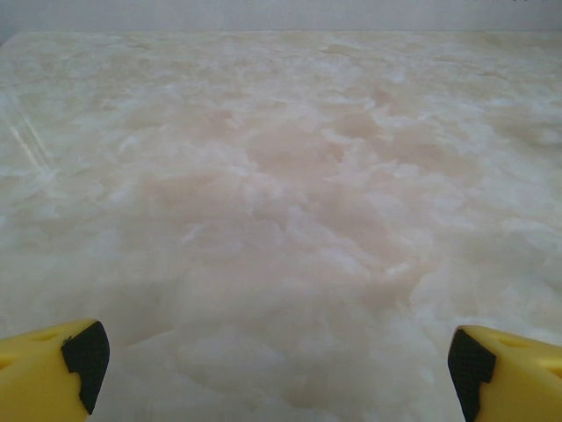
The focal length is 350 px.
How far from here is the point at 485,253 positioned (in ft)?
0.638

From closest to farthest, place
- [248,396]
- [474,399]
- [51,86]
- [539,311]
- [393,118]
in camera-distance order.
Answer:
[474,399], [248,396], [539,311], [393,118], [51,86]

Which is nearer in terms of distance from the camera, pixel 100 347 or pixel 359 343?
pixel 100 347

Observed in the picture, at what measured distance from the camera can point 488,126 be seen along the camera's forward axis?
281mm

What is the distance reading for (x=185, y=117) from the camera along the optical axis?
0.281 m

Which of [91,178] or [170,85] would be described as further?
[170,85]

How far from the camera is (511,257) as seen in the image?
0.633 ft

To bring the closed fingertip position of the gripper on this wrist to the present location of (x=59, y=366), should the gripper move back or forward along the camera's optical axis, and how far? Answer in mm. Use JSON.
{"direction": "back", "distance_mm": 18}

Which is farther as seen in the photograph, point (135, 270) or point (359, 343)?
point (135, 270)

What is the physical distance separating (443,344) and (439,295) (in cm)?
2.5

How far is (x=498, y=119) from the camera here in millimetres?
288

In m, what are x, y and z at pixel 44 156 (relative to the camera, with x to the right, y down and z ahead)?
(-0.165, -0.041, 0.244)

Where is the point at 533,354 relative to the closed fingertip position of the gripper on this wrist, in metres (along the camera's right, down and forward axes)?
(0.054, -0.005, -0.022)

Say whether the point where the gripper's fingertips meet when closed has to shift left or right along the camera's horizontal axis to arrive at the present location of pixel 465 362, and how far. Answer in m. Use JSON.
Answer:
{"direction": "right", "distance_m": 0.047}

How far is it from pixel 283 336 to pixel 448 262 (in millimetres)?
101

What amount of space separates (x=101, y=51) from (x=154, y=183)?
0.227 metres

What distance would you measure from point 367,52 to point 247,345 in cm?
33.7

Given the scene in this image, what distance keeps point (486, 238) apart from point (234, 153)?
172mm

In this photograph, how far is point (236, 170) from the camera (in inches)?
9.36

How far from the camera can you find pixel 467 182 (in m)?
0.234

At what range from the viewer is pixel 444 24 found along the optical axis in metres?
0.413

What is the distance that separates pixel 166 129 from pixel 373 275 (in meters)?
0.189

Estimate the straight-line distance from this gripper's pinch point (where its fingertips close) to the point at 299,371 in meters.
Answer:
0.067

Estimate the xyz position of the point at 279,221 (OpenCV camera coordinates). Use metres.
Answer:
(0.003, 0.004, 0.208)

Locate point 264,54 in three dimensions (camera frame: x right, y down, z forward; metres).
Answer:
(-0.011, -0.168, 0.362)

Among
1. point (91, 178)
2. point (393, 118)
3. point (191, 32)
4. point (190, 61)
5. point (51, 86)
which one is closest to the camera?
point (91, 178)

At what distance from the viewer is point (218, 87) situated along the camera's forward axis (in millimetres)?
314
